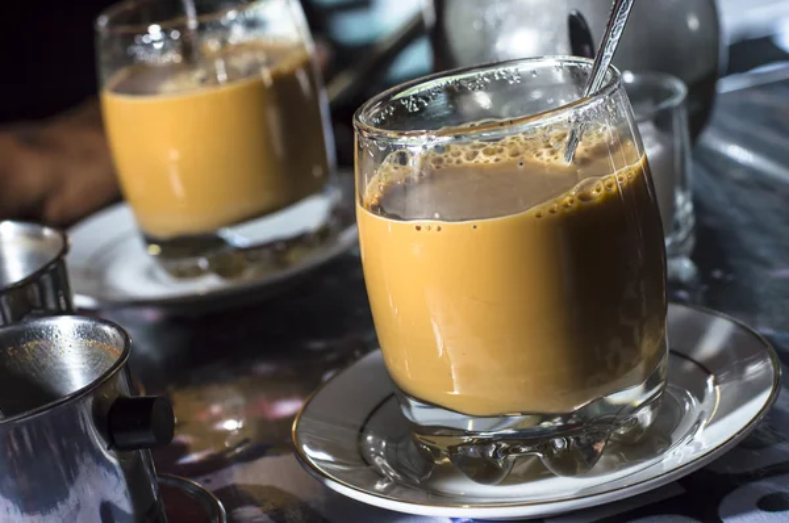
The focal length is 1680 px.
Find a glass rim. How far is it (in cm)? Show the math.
Pixel: (488, 126)
Edge pixels: (354, 121), (620, 76)
Apparent size = √((620 - 354)² + (121 - 76)²) = 270 px
Actual size ≈ 6.4 cm
Distance = focal length · actual size / apparent size = 1680 · 6.4 / 270 = 39.8 cm
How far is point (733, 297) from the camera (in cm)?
49.6
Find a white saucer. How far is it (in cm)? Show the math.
Pixel: (146, 284)
Edge pixels: (70, 273), (357, 239)
Apparent size = √((357 - 70)² + (273 - 239)²) = 289 px
Actual size ≈ 10.1 cm
Distance = focal length · actual size / apparent size = 1680 · 10.1 / 289 = 58.7 cm
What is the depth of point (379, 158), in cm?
40.1
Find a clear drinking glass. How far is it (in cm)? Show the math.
Pixel: (512, 262)
Edge pixels: (480, 68), (555, 471)
Apparent size = √((555 - 480)² + (471 - 68)²) = 410 px
Actual size ≈ 9.6 cm
Distance = focal length · actual size / apparent size = 1680 · 9.6 / 410 = 39.3 cm
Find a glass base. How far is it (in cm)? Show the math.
Pixel: (535, 431)
Edge pixels: (417, 447), (654, 415)
Apparent size = √((654 - 417)² + (447 - 415)²) = 239 px
Actual size ≈ 5.7 cm
Distance = focal length · actual size / apparent size = 1680 · 5.7 / 239 = 40.1 cm
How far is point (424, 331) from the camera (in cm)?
40.0
